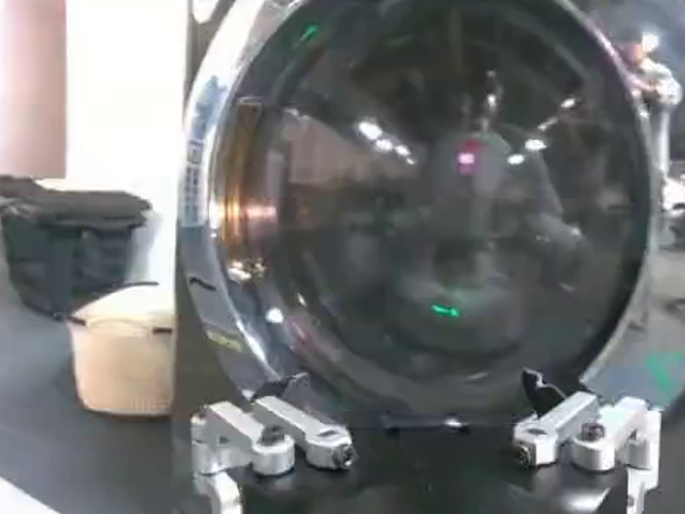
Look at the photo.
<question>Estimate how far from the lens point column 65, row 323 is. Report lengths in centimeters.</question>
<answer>Approx. 175.5 centimeters</answer>
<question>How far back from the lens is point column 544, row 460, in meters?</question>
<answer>Approx. 0.133 meters</answer>
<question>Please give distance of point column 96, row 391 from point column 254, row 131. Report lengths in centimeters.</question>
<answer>Approx. 81.4 centimeters</answer>
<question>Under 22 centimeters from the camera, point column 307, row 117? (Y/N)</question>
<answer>N</answer>
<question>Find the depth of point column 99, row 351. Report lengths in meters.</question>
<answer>Approx. 1.031 meters</answer>
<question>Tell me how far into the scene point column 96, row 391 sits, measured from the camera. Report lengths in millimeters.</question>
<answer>Approx. 1093 millimeters</answer>
